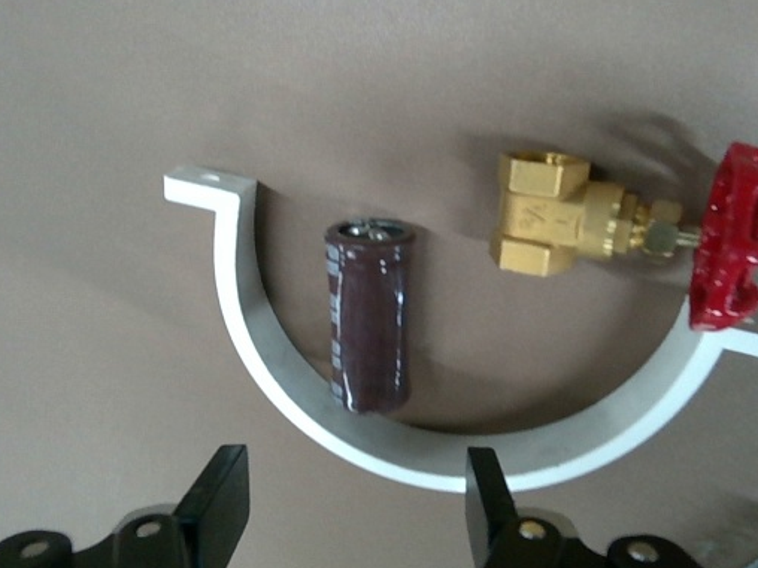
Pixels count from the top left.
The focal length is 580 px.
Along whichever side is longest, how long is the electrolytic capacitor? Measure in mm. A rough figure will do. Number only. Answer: 66
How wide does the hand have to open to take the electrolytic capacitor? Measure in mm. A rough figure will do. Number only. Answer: 26
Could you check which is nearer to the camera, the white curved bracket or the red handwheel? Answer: red handwheel
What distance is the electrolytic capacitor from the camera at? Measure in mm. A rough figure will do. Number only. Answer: 186
